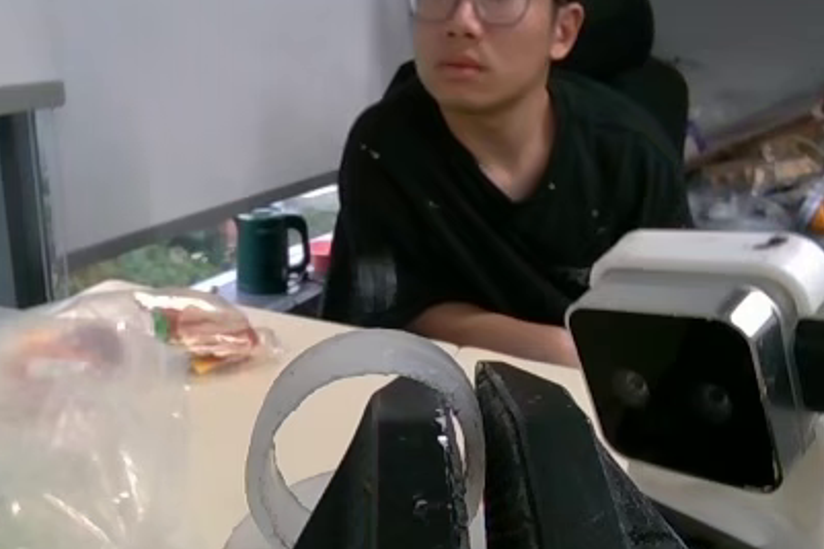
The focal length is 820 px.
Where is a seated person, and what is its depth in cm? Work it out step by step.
Pixel: (512, 147)
Edges: (392, 84), (669, 141)
Apparent size = √((669 - 392)² + (141 - 84)²) = 283 px
Physical size ≈ 33.3 cm
Distance = focal length · physical size / apparent size = 820 · 33.3 / 283 = 96.5 cm
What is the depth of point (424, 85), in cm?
89.4
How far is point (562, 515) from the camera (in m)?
0.07
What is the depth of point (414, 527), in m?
0.07
